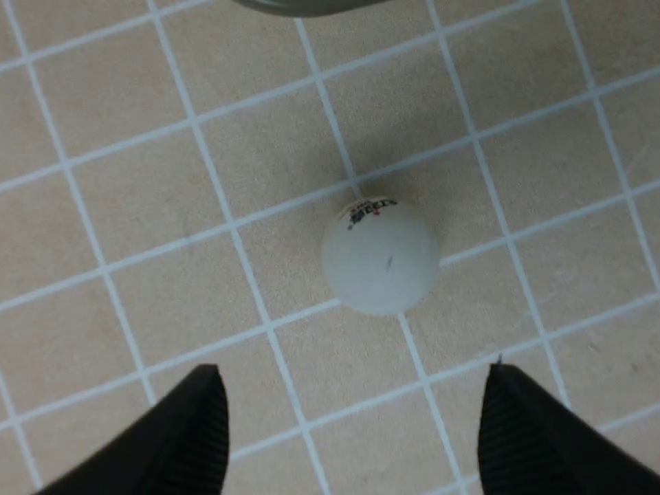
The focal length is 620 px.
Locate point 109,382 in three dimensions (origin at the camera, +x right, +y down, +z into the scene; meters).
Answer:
(-0.080, 0.049, 0.226)

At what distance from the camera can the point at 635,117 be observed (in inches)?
9.17

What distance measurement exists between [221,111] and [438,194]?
85 millimetres

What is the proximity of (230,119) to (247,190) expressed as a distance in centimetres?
2.6

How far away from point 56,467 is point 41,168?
0.107 metres

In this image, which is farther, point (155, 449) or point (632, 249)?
point (632, 249)

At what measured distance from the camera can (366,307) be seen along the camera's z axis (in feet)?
0.651

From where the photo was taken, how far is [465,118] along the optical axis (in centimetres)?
23.1

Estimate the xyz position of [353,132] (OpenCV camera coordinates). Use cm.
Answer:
(0.9, -4.3, 22.9)

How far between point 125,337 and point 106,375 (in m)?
0.015

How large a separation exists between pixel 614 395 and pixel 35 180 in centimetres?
22.7

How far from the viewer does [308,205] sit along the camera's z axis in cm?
22.9

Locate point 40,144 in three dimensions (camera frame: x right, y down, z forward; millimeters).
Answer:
(-103, -37, 226)

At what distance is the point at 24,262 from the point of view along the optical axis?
8.87 inches

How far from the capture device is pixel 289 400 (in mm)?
229

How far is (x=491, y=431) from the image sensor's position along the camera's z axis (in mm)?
107

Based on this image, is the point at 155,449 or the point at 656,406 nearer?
the point at 155,449

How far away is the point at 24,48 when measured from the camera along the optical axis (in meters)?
0.225

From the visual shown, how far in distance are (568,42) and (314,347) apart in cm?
14.8

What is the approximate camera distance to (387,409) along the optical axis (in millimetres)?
230

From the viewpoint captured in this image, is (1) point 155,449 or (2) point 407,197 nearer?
(1) point 155,449
